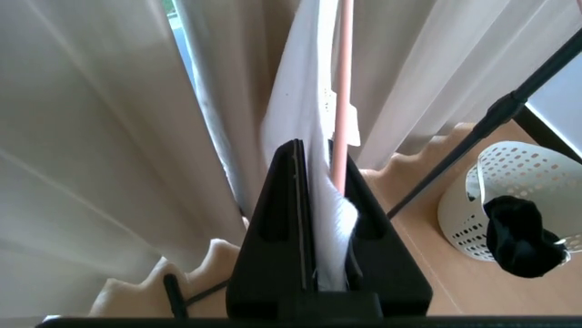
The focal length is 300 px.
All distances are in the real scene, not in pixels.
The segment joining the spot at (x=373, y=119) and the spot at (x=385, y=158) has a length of 43.5 centimetres.
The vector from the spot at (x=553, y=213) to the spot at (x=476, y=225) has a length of 35.1 centimetres.
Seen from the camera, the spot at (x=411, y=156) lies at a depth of 135.8 centimetres.
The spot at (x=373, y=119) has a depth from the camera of 79.5 centimetres.
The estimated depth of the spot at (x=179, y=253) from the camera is 92.5 centimetres.
